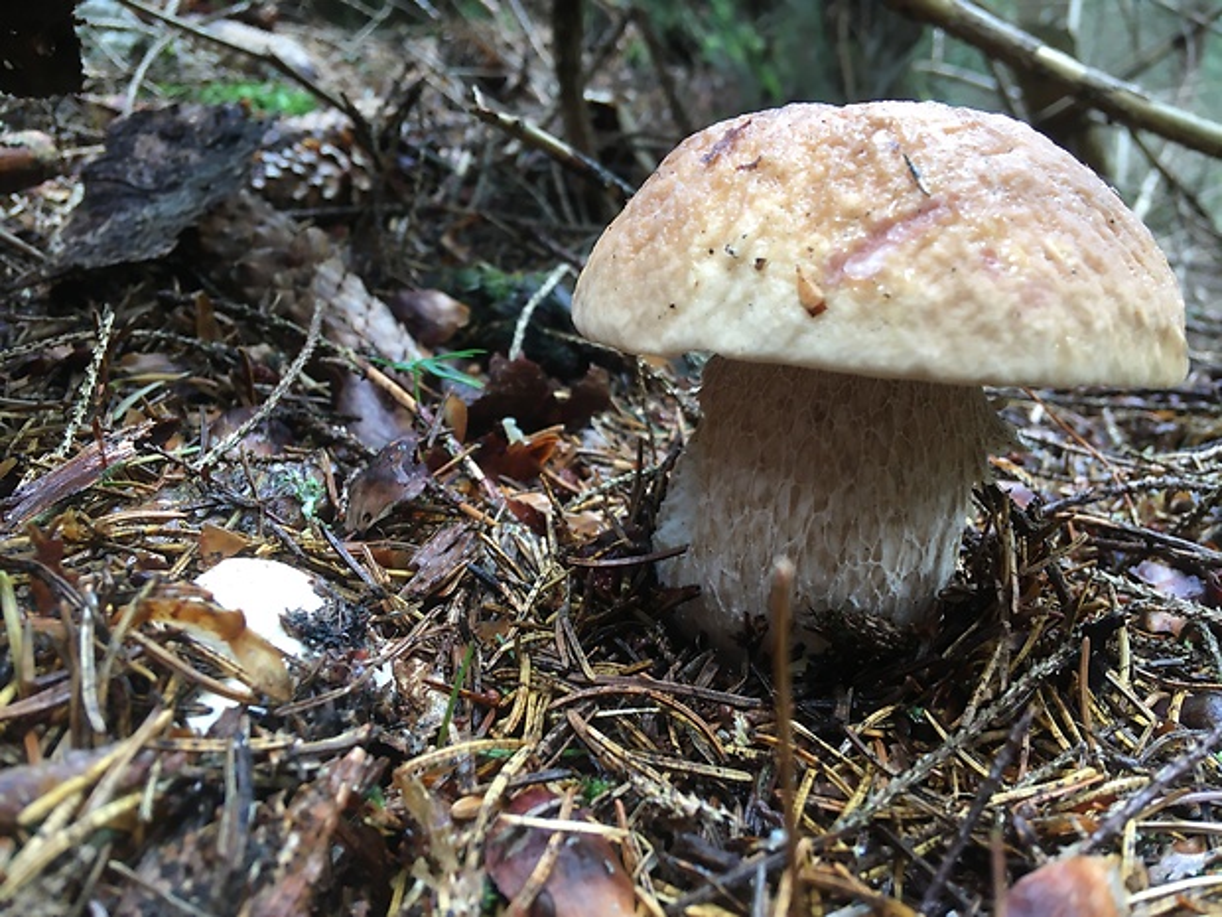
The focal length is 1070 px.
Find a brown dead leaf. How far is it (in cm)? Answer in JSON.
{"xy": [385, 486], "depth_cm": 22.3}
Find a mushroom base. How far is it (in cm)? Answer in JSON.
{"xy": [820, 499], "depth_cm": 19.3}
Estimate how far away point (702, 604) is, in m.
0.206
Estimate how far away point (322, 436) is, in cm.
25.4
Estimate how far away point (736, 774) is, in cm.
17.3
